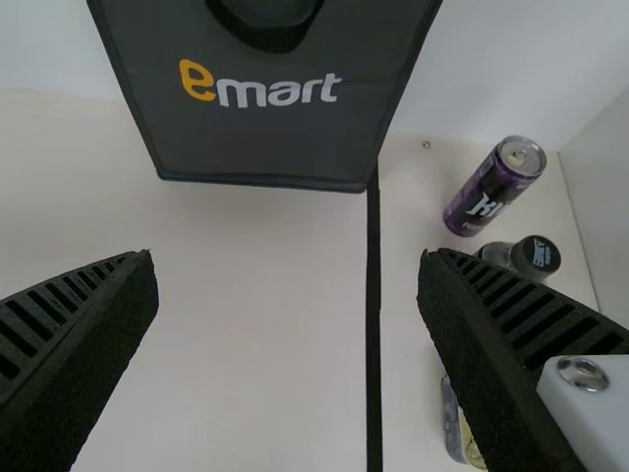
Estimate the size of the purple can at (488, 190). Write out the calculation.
Physical span ≈ 15.6 cm
Endpoints: (449, 229), (535, 144)
Apparent span = sqrt((535 - 449)^2 + (229 - 144)^2) = 121 px
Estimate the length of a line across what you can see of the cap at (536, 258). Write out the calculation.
Physical span ≈ 3.9 cm
Endpoints: (520, 242), (552, 274)
Apparent span = sqrt((552 - 520)^2 + (274 - 242)^2) = 45 px
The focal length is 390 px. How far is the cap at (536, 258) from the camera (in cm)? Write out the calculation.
Distance from the camera = focal length * physical span / apparent span = 390 * 3.9 / 45 = 33.8 cm
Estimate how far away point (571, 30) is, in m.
0.45
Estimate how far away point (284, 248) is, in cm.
50.7
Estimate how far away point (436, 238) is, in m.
0.54
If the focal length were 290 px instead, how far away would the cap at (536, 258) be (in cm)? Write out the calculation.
Distance from the camera = focal length * physical span / apparent span = 290 * 3.9 / 45 = 25.1 cm
